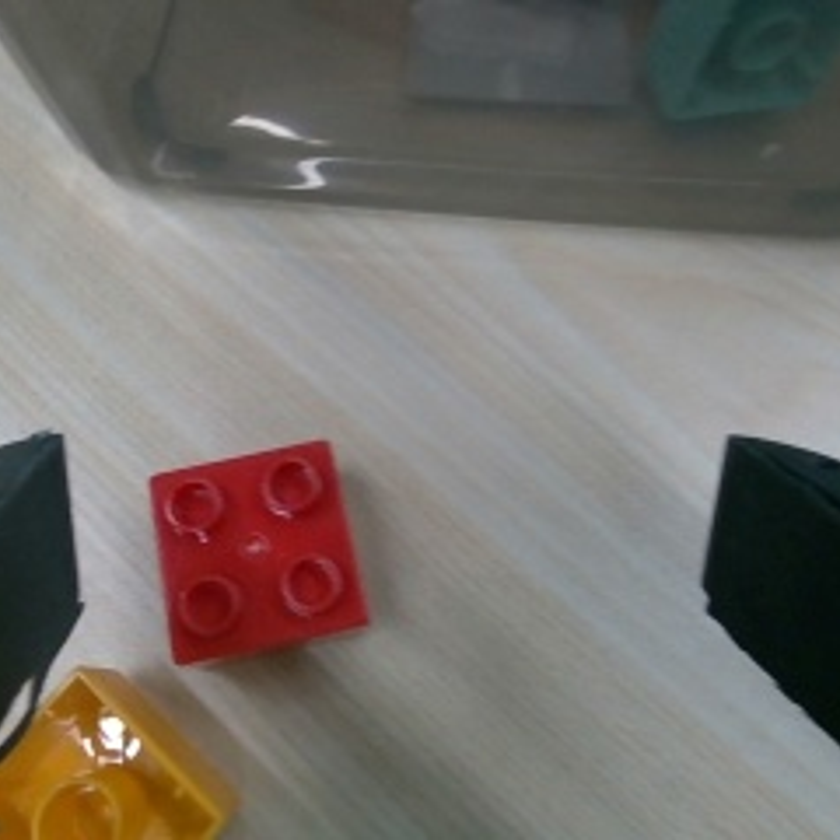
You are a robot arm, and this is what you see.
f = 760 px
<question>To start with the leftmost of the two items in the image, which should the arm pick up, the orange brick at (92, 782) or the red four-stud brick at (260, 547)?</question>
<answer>the orange brick</answer>
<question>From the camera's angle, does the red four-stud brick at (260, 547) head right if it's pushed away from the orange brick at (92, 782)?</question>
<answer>yes</answer>
